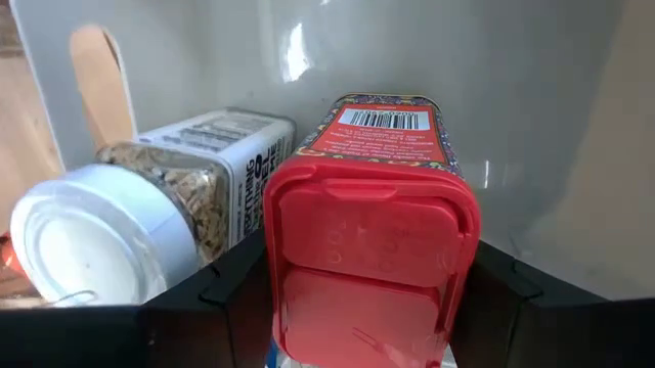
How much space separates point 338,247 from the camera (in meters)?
0.073

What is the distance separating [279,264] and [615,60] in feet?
0.480

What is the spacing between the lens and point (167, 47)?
0.173 metres

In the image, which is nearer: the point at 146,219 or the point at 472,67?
the point at 146,219

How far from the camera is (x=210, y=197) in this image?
95 mm

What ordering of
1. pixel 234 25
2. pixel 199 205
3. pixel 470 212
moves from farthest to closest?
pixel 234 25, pixel 199 205, pixel 470 212

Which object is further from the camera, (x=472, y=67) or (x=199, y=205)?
(x=472, y=67)

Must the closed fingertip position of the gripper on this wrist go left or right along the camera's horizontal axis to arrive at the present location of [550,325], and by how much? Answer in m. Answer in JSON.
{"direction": "right", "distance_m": 0.025}

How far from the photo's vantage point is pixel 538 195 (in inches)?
5.94

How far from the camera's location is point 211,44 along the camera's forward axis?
16.6 centimetres

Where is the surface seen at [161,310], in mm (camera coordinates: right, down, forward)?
(-20, 15, 40)

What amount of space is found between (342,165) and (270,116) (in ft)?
0.337

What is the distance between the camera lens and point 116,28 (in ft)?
0.576

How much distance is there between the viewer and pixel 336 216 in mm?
70

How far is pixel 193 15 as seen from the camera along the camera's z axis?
0.534ft

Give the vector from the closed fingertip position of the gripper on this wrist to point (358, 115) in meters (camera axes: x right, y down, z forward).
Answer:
(0.001, -0.041, 0.001)

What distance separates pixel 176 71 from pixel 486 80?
0.153 metres

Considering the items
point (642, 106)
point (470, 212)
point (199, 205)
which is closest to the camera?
point (470, 212)

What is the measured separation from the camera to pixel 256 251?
0.267 ft

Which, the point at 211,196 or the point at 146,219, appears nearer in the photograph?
the point at 146,219

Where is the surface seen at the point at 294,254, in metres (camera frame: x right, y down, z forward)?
(-0.007, 0.016, 0.076)

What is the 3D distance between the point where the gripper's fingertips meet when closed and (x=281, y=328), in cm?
3.7

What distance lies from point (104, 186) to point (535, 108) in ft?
0.517

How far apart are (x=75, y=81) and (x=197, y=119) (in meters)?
0.044

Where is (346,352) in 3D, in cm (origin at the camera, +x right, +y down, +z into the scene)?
(0.6, 4.3, 8.5)

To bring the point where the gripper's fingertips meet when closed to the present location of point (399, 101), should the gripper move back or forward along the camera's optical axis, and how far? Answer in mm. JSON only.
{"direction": "forward", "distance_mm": 23}
